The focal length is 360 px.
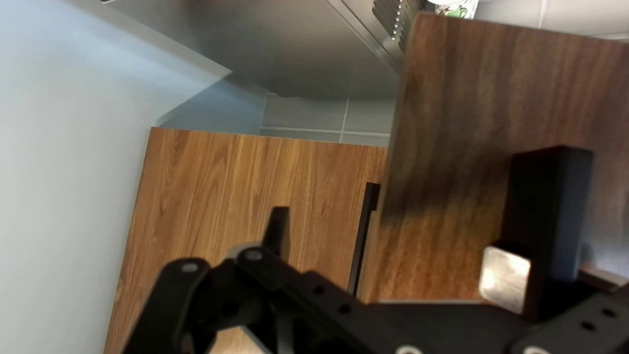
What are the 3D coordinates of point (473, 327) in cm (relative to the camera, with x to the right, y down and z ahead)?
(3.8, 3.6, 8.7)

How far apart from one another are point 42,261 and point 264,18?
59.5 centimetres

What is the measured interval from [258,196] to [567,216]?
51.6cm

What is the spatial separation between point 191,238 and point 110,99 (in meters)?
0.330

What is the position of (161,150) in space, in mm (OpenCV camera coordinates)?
(-324, -59, 753)

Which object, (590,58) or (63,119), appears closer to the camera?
(590,58)

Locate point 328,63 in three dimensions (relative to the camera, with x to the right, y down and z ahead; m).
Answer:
(0.021, -0.222, 0.698)

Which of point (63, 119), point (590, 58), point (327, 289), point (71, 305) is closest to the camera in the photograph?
point (327, 289)

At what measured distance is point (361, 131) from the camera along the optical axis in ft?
3.004

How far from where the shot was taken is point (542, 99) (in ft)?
0.403

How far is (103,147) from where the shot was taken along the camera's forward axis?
725 millimetres

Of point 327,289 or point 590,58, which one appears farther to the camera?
point 590,58

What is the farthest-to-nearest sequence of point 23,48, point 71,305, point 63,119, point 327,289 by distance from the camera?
point 71,305
point 63,119
point 23,48
point 327,289

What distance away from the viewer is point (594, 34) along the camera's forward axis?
68.1 centimetres

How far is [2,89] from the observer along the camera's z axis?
59.0 centimetres

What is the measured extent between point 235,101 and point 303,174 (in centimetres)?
52.5

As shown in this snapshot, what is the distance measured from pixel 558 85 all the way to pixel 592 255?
59 millimetres

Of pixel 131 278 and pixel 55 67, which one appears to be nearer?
pixel 55 67

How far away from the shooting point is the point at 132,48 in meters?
0.744

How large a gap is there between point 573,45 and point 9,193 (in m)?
0.789

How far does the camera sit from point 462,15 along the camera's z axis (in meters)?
0.694

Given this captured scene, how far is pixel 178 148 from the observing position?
72.4 cm

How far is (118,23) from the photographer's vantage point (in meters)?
0.714
